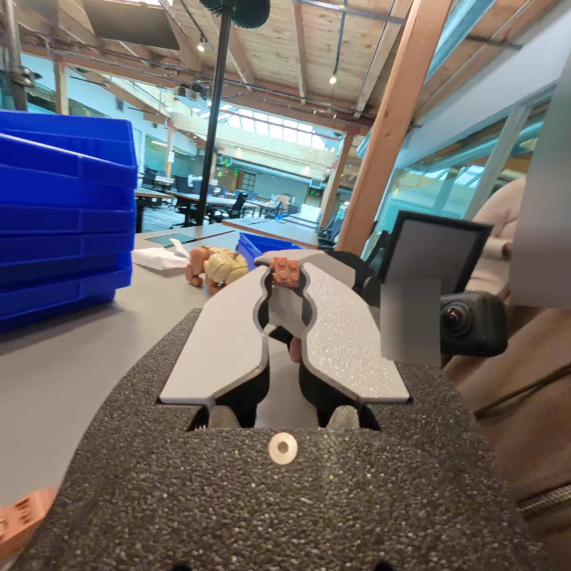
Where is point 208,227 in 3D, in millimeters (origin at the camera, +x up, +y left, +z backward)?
(375, 493, -1537)

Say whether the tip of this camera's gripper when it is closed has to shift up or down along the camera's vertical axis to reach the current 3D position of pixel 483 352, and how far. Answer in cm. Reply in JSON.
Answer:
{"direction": "down", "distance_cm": 5.4}

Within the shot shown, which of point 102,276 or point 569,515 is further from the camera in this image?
point 102,276

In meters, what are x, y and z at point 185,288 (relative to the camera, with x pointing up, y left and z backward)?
(-0.006, 0.179, -0.428)

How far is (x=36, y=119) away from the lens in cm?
31.4

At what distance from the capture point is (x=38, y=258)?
222mm

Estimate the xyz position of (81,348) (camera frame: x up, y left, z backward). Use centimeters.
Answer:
(-6.4, 20.4, -24.0)

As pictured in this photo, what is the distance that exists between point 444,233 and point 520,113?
270.4cm

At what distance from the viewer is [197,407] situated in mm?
62

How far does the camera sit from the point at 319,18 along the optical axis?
328.1 cm

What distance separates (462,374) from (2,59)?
871.8cm

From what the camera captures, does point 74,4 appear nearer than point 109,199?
No

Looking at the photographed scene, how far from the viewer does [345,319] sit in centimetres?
8.9

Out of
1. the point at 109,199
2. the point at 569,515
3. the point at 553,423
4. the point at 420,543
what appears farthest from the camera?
the point at 109,199

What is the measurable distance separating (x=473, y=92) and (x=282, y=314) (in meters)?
4.526

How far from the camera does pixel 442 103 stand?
3.921 meters

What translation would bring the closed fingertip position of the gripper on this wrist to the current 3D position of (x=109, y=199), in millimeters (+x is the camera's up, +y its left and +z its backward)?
(89, 200, -130)

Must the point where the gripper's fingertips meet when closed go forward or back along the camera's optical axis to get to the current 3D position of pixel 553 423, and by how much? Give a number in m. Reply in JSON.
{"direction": "forward", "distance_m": 0.032}

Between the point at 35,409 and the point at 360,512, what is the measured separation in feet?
0.798

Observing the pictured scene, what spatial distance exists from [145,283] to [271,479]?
1.424ft

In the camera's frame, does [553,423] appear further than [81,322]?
No

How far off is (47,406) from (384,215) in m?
5.390

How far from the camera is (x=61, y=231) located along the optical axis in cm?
23.2

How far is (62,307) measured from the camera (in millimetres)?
270

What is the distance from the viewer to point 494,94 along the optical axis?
2.614 meters

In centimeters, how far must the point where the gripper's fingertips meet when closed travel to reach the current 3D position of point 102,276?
26.2

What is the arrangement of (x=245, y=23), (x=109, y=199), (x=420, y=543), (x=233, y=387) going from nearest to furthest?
(x=420, y=543)
(x=233, y=387)
(x=109, y=199)
(x=245, y=23)
